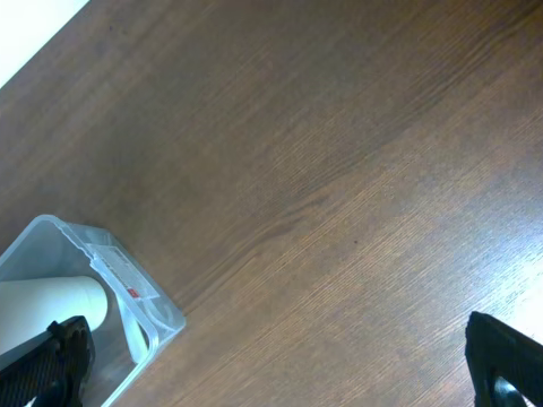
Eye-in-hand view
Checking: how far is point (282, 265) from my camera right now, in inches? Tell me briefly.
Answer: Approximately 16.4 inches.
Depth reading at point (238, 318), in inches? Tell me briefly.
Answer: Point (238, 318) sits about 16.5 inches away.
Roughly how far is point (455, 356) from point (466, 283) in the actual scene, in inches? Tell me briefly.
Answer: I get 3.0 inches.
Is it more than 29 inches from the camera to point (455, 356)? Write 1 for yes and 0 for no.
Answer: 0
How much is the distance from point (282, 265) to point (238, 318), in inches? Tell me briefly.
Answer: Just about 3.1 inches.
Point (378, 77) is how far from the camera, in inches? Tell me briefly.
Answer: I'd estimate 16.4 inches.
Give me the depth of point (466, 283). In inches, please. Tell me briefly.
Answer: Around 14.9 inches.
